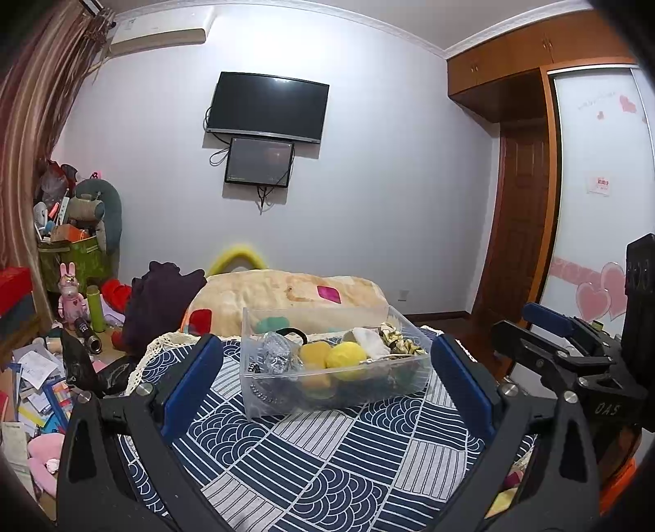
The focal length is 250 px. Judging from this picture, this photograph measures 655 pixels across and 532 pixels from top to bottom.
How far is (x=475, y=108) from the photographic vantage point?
1679mm

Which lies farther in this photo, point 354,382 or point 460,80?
point 460,80

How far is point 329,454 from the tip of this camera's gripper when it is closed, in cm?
18.3

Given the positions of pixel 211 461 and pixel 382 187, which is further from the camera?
pixel 382 187

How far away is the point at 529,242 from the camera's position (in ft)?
5.200

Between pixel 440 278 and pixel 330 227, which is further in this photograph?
pixel 440 278

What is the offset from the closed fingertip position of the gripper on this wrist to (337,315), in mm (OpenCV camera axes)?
(17, 51, 291)

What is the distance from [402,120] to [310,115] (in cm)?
71.8

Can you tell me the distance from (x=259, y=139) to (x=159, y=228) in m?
0.857

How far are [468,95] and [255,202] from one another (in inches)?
75.42

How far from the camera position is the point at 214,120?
122.8 cm

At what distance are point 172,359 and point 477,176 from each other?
97.68 inches

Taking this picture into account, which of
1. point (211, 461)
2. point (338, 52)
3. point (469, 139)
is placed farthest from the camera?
point (469, 139)

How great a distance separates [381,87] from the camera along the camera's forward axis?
1.492 metres

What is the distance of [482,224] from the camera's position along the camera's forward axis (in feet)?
6.858

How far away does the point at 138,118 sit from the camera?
1093 mm

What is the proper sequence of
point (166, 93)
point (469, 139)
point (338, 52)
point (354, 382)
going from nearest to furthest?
1. point (354, 382)
2. point (166, 93)
3. point (338, 52)
4. point (469, 139)

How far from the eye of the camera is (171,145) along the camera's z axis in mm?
1235

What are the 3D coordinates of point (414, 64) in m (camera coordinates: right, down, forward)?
(0.714, -1.655, 1.492)

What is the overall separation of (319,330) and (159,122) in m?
1.659

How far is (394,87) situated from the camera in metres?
1.516

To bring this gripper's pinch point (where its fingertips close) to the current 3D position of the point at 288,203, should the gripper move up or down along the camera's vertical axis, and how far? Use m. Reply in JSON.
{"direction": "up", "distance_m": 0.427}

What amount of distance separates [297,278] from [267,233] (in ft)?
2.449

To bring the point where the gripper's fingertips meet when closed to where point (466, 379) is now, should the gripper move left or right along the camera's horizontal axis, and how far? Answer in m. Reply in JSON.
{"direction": "right", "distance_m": 0.052}

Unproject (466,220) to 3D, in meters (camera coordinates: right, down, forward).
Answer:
(1.246, -0.399, 2.014)

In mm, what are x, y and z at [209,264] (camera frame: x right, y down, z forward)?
(-775, -2, 1523)

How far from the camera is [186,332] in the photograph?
0.607 meters
